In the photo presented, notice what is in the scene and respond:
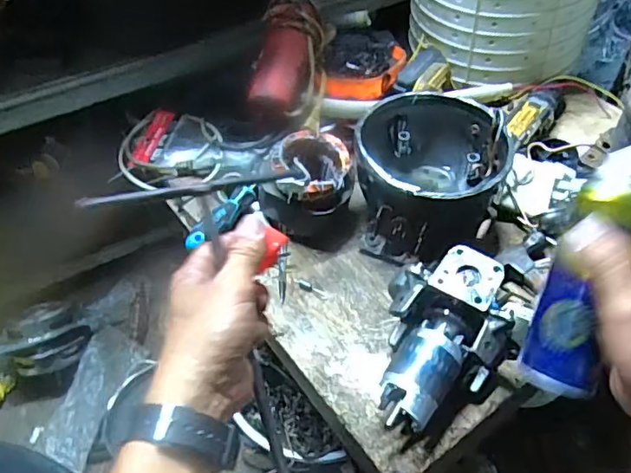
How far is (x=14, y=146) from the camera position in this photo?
860 mm

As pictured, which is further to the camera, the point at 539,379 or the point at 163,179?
the point at 163,179

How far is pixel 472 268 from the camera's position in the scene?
1.696ft

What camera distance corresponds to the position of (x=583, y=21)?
0.81m

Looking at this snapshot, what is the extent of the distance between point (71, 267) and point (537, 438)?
2.815ft

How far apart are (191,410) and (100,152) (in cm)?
74.7

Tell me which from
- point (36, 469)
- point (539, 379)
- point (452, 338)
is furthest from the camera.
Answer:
point (36, 469)

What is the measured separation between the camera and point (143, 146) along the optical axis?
0.78m

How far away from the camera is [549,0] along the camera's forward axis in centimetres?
74.9

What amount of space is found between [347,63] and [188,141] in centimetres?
26.1

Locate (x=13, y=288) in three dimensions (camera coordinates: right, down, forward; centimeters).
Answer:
(-55.7, 9.5, 100.4)

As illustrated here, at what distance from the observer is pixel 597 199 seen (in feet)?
1.18

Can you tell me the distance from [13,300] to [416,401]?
830 millimetres

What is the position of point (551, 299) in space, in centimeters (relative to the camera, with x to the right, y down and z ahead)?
(16.0, 4.3, 37.0)

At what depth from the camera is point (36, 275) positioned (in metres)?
1.01

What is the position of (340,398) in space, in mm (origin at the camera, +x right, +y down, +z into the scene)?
(26, 168, 565)

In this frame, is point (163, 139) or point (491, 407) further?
point (163, 139)

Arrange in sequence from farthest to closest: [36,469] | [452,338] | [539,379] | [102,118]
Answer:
[102,118] > [36,469] > [452,338] > [539,379]

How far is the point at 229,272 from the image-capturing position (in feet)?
1.18

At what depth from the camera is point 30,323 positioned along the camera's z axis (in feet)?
2.80

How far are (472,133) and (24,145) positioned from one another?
68.3 cm

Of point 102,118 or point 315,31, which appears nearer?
point 315,31

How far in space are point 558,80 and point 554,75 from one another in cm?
1.1
